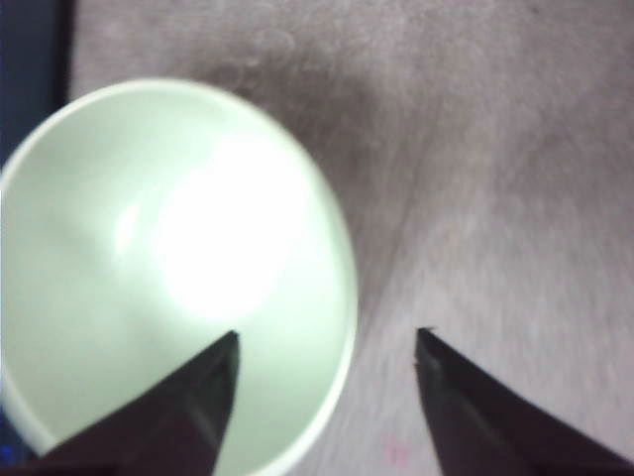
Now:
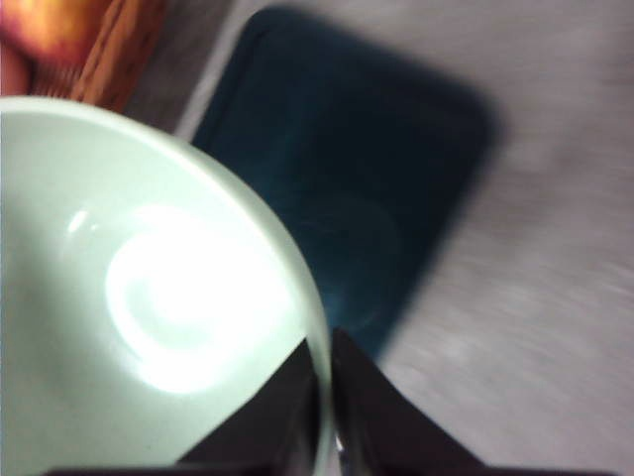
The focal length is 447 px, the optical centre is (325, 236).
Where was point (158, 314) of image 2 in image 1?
out of view
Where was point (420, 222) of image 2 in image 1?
[21, 107]
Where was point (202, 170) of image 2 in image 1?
moved
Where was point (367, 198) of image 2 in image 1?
out of view
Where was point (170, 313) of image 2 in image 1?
out of view
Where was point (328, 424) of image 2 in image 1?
on the gripper
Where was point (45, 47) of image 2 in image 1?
out of view
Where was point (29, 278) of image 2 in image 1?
out of view
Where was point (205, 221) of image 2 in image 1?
out of view
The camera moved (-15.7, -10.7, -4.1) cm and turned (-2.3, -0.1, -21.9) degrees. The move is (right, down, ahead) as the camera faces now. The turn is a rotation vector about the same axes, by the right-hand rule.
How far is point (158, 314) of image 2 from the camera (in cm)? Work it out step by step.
Match in image 1: out of view, so can't triangulate
Estimated depth ≈ 16.1 cm
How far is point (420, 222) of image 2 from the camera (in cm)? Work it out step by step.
Match in image 1: (21, 107)
Lens distortion: small
Without the rotation = (21, 107) rotated by (2.3, 0.1, 21.9) degrees = (91, -18)
Shift in x = 91 - 420 = -329 px
Pixels from centre = 91 - 325 = -234 px
Depth = (focal length * move right - pixels from centre * move ahead) / shift = (447 * (-15.7) - (-234) * (-4.1)) / (-329) = (-7017.9 - 959.4) / (-329) = -7977.3 / (-329) = 24.2 cm
